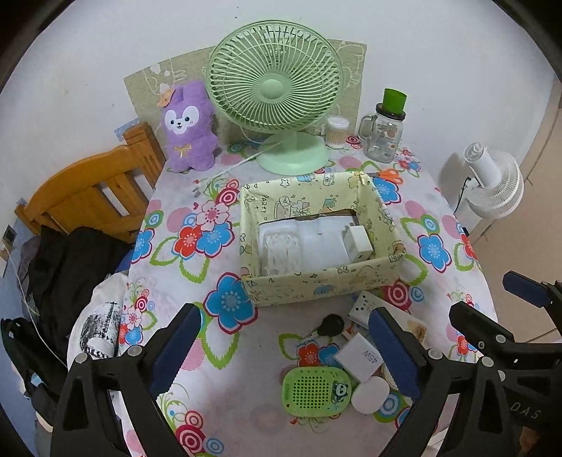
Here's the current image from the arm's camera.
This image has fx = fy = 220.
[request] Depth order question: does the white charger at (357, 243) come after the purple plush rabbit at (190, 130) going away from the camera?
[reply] No
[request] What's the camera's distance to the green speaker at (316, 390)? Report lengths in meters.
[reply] ~0.233 meters
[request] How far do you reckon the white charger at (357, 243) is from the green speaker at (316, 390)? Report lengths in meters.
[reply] ~0.215 meters
